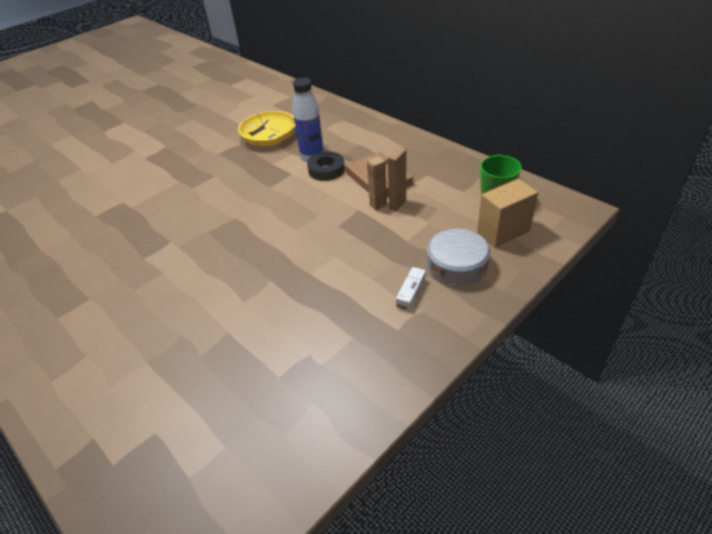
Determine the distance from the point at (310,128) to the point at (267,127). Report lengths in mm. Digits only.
174
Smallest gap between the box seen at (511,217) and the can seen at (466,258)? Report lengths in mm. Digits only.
23
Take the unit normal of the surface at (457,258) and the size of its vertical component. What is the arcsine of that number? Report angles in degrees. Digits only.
90
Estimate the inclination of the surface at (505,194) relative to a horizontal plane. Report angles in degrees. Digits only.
0
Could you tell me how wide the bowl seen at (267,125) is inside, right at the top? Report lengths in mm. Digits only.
105
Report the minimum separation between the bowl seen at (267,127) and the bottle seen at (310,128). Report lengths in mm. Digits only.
36
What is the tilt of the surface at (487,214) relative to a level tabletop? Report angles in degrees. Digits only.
90
